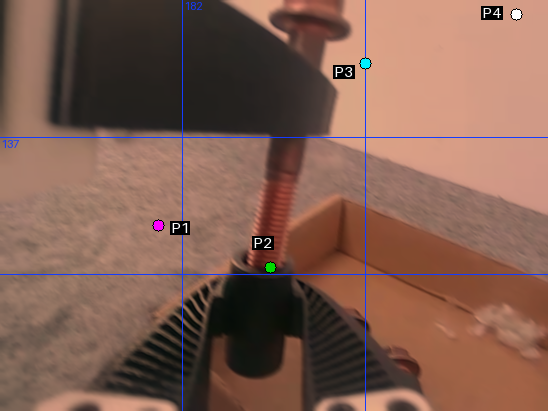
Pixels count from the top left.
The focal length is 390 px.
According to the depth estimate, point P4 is 312 millimeters from the camera.
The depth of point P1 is 269 millimeters.
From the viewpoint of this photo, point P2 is 112 millimeters away.
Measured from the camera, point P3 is 395 millimeters away.
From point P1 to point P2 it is 175 millimeters.
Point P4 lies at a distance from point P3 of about 133 millimeters.
